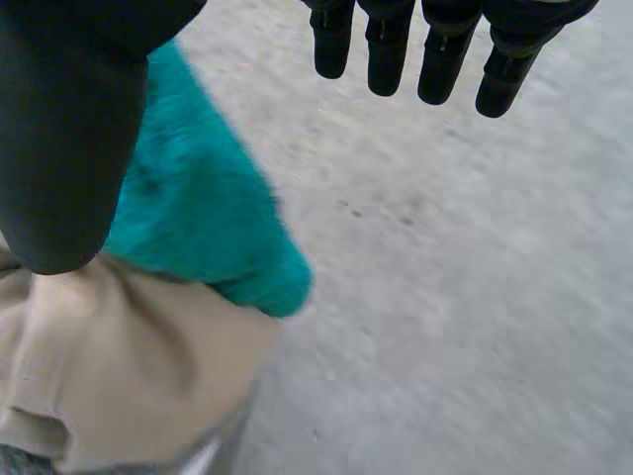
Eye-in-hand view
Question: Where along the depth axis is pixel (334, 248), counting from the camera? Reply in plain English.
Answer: The camera's distance to pixel (334, 248) comes out to 569 mm.

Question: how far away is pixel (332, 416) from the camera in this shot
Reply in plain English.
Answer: Along the camera's viewing axis, pixel (332, 416) is 569 mm out.

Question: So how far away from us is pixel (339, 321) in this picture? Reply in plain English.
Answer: The depth at pixel (339, 321) is 569 mm.

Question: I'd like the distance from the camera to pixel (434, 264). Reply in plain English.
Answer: From where the picture was taken, pixel (434, 264) is about 562 mm away.

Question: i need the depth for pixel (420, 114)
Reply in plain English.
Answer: From the viewpoint of this photo, pixel (420, 114) is 563 mm away.

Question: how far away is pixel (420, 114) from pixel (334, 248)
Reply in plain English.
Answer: Between pixel (334, 248) and pixel (420, 114), the distance is 231 mm.

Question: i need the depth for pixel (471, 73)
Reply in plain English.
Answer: Pixel (471, 73) appears at a camera distance of 560 mm.

